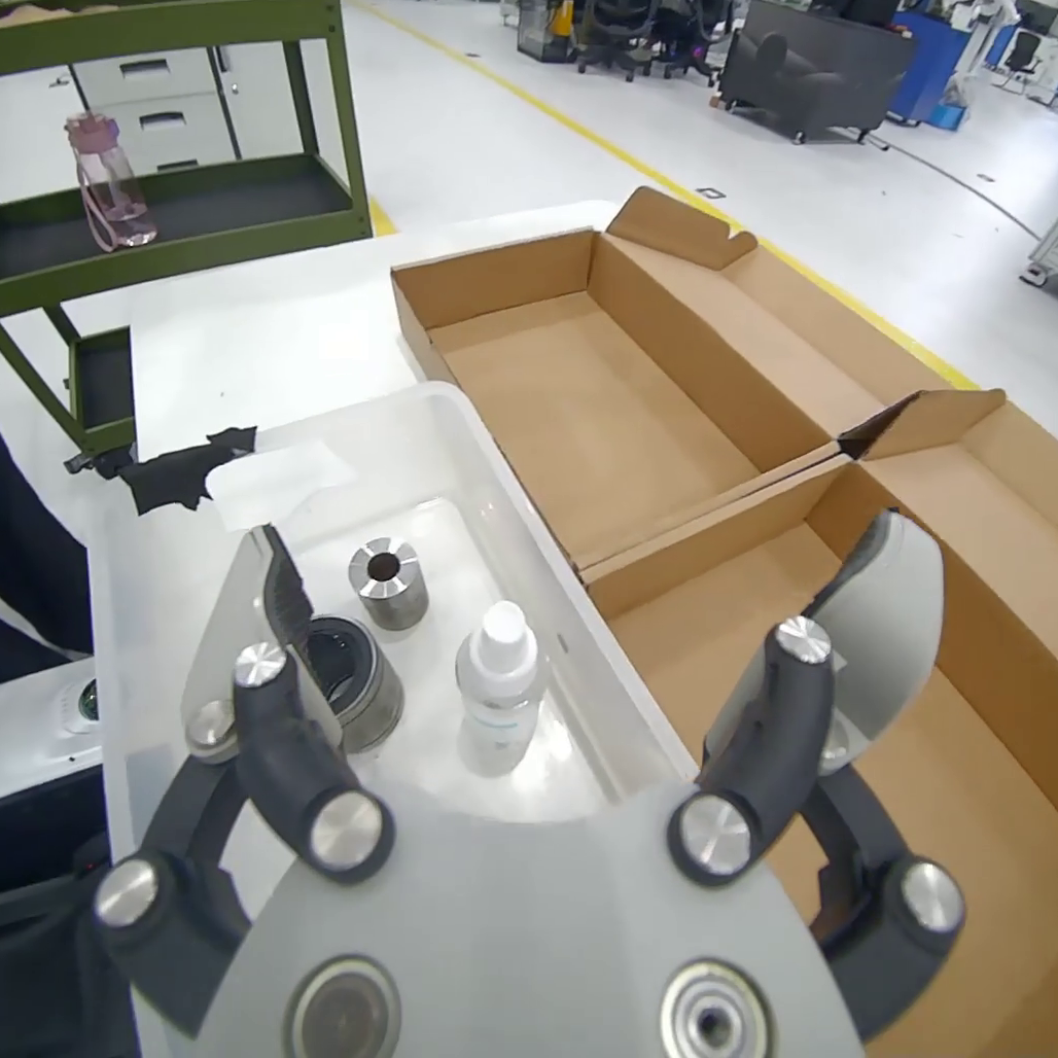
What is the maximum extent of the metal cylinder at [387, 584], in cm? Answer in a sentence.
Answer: The actual length of the metal cylinder at [387, 584] is close to 5.8 centimeters.
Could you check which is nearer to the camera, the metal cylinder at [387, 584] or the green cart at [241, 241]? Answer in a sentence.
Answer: The metal cylinder at [387, 584] and the green cart at [241, 241] differ in depth, and the closer of them is the metal cylinder.
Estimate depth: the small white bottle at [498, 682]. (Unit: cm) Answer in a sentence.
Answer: From the lens, the small white bottle at [498, 682] is about 18.4 centimeters away.
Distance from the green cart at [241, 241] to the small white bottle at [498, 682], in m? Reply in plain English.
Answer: Straight-line distance, the small white bottle at [498, 682] to the green cart at [241, 241]: 1.012 meters.
